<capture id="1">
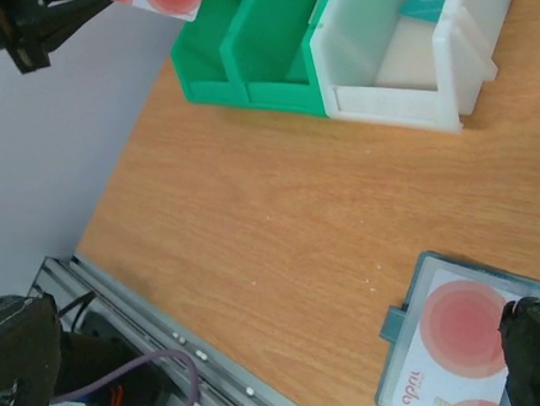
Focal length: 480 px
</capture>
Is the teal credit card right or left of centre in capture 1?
right
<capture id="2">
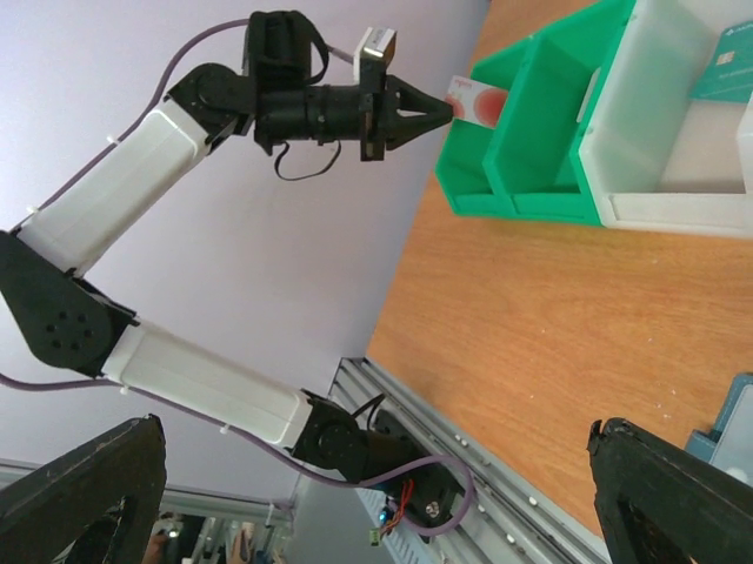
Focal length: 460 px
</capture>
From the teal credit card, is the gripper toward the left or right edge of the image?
left
